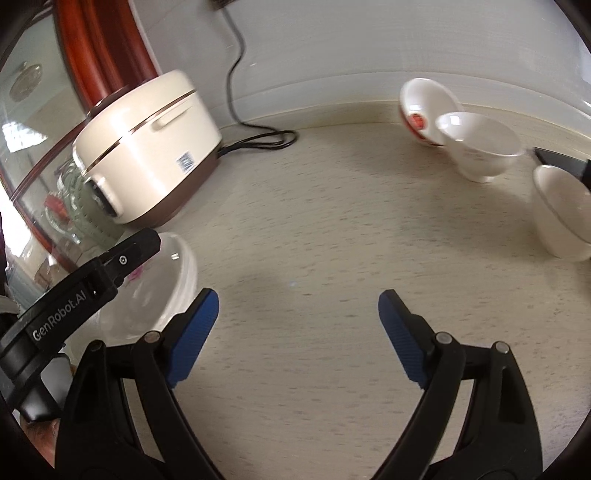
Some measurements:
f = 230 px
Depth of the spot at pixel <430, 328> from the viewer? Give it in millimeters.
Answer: ~72 mm
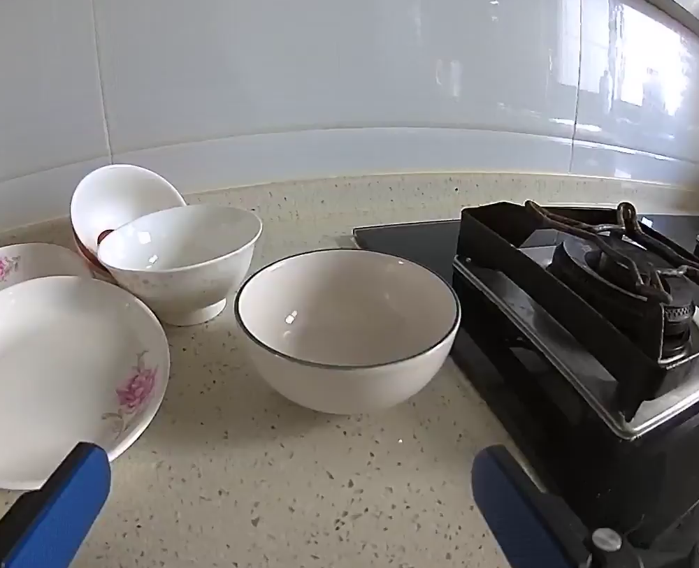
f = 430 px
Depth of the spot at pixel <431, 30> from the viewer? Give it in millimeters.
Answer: ~416 mm
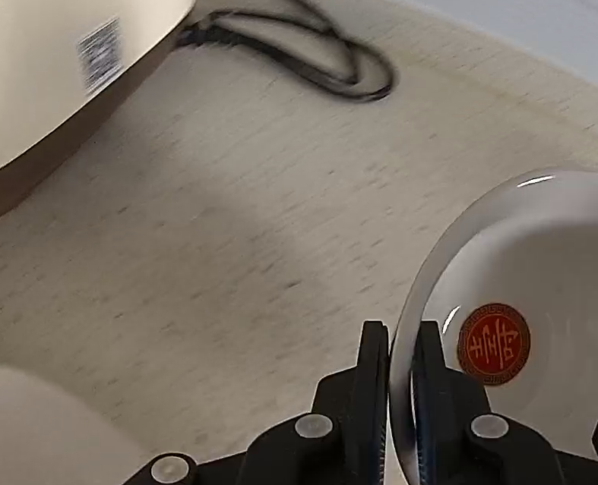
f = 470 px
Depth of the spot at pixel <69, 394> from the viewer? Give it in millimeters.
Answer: ~163 mm
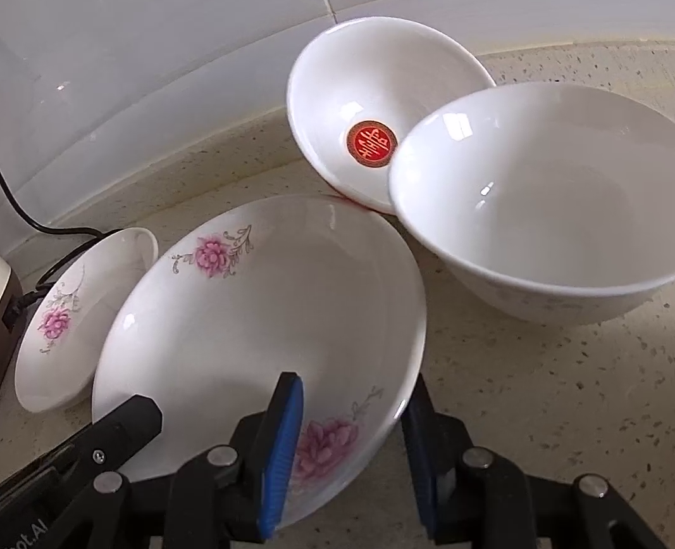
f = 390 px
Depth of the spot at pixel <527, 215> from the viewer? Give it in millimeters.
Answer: ~141 mm
